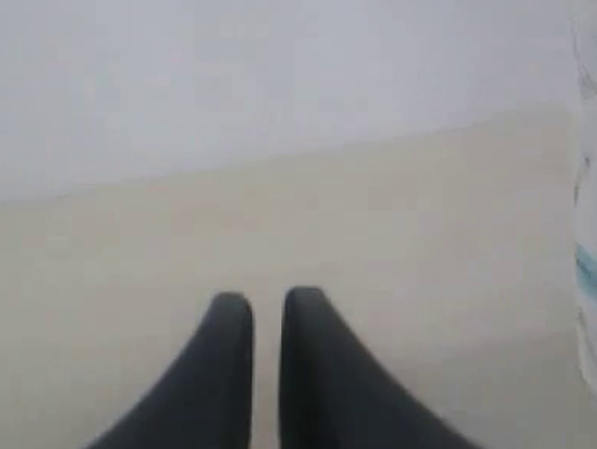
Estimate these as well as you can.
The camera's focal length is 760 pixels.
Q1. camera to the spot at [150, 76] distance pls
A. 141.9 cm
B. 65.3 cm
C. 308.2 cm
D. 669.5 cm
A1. B.

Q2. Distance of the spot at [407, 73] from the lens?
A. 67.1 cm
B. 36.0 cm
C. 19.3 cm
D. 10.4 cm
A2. A.

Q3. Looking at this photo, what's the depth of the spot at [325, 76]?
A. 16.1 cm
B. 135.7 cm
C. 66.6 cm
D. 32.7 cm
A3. C.

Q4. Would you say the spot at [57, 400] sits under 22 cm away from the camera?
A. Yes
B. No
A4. B.

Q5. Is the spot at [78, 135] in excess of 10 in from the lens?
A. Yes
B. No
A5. A.

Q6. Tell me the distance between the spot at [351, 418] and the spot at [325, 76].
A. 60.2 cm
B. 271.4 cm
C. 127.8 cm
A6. A.

